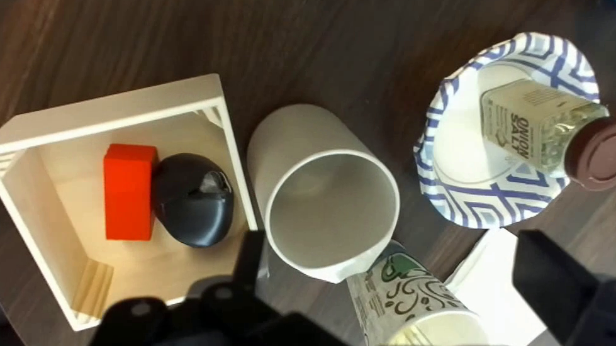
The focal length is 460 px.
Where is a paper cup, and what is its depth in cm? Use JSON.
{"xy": [403, 288], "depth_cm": 32.9}
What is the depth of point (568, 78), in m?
0.329
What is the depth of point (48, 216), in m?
0.292
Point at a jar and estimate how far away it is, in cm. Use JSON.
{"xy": [529, 124], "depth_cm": 30.7}
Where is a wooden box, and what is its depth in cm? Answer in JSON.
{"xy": [102, 118], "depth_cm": 25.4}
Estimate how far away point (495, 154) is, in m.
0.376
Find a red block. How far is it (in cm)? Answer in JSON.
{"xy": [128, 193], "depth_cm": 29.3}
